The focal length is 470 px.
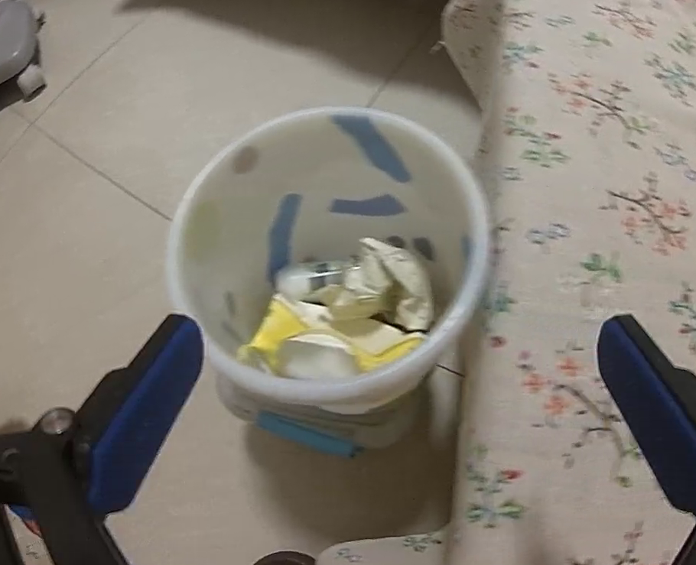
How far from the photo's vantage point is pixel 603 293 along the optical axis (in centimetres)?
21.4

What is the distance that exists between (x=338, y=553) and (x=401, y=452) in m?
0.17

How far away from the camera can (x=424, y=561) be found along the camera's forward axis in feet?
1.02

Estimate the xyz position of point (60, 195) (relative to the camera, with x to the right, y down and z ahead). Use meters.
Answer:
(-0.471, -0.115, 0.653)

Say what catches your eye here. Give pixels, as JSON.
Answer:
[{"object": "white bin", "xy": [334, 259]}]

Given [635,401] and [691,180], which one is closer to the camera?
[635,401]

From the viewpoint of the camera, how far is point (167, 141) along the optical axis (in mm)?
680

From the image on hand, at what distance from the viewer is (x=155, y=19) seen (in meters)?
0.83

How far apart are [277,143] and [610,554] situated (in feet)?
0.99

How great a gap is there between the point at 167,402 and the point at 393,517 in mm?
437

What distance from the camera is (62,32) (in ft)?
2.79

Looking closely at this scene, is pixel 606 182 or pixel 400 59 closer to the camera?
pixel 606 182

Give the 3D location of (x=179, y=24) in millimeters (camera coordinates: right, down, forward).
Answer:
(-359, -500, 808)

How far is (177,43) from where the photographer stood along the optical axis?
78.3cm

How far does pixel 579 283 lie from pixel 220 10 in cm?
89.4

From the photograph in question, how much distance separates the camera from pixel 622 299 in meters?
0.21

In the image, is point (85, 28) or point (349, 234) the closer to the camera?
point (349, 234)

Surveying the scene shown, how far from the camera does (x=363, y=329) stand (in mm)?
348
